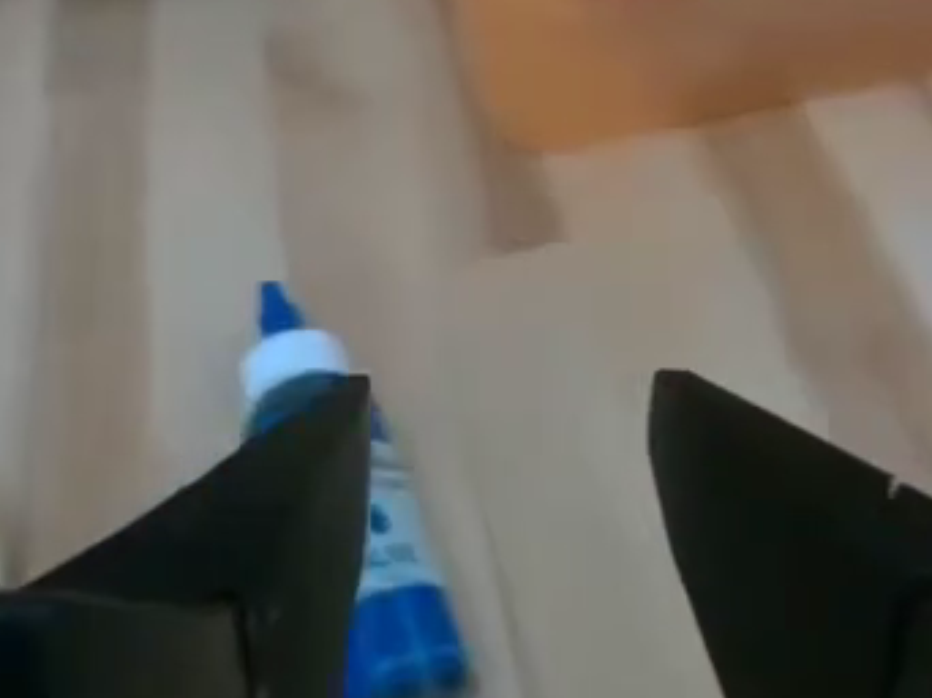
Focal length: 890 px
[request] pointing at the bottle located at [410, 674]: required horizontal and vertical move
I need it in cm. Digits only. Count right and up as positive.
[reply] (-1.7, -8.4)
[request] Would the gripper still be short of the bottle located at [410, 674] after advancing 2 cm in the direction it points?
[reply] yes
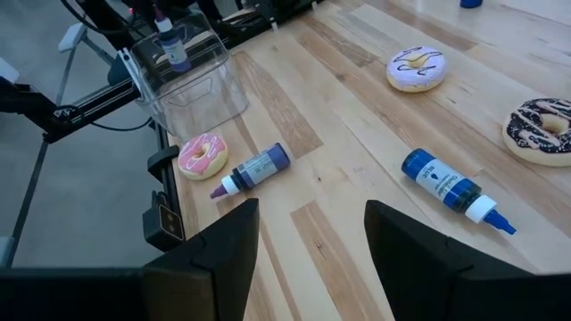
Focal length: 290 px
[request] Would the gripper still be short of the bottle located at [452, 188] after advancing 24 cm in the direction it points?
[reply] no
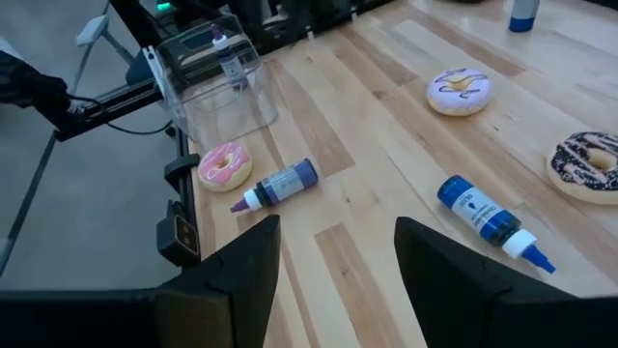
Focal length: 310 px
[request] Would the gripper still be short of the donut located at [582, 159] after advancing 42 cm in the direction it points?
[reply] no
